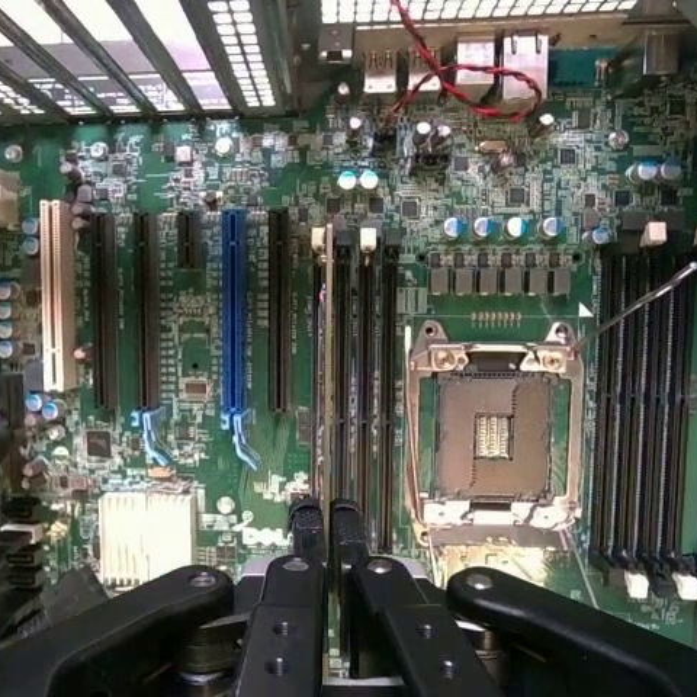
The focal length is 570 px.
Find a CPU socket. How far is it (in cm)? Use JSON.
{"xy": [500, 453], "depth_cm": 25.5}
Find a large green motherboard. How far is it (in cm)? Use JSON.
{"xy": [465, 265], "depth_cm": 25.1}
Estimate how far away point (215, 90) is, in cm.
23.0
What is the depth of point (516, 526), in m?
0.251
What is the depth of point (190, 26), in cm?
17.6
